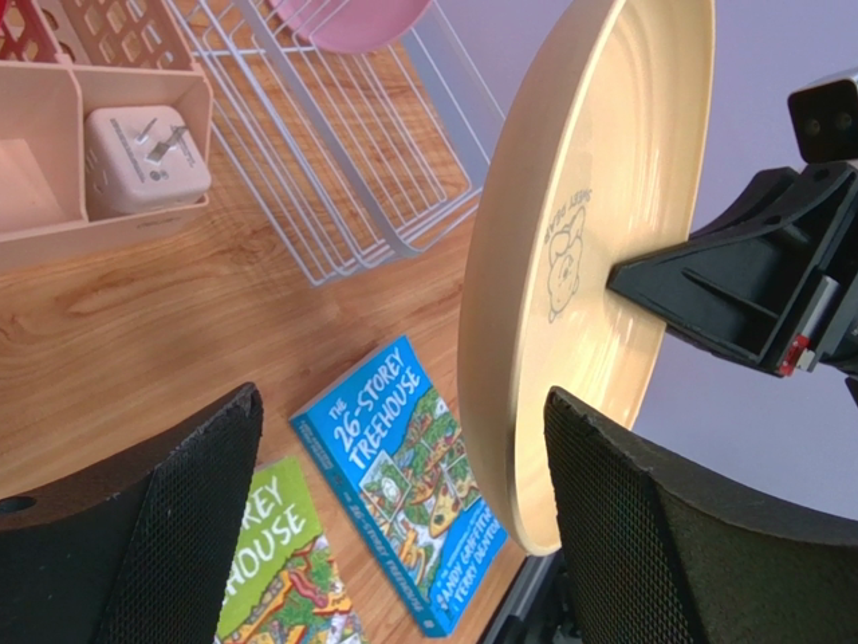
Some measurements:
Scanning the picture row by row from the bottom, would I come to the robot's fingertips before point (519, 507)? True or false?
false

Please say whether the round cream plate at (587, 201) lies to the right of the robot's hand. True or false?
true

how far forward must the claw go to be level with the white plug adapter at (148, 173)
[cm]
19.1 centimeters

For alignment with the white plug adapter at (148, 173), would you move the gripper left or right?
left

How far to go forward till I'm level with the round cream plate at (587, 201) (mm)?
95 millimeters

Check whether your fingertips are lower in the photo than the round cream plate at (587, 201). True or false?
true

